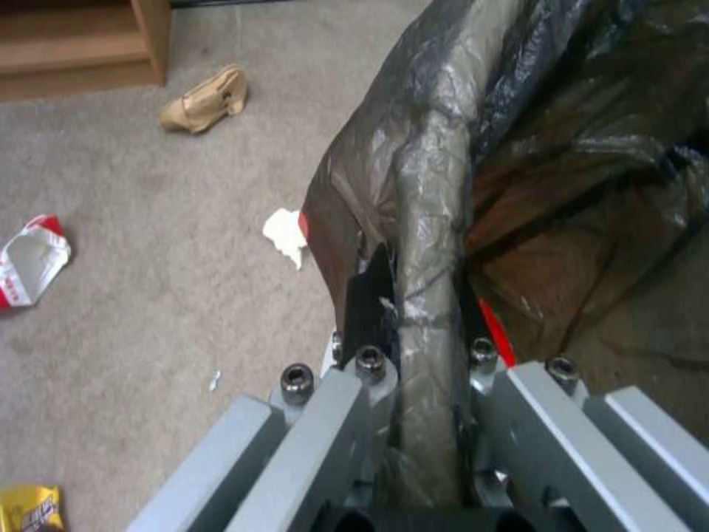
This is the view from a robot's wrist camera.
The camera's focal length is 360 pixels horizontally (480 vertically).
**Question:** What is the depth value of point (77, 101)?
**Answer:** about 0.827 m

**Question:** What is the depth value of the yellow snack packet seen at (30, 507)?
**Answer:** about 0.432 m

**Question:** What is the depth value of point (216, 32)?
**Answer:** about 1.000 m

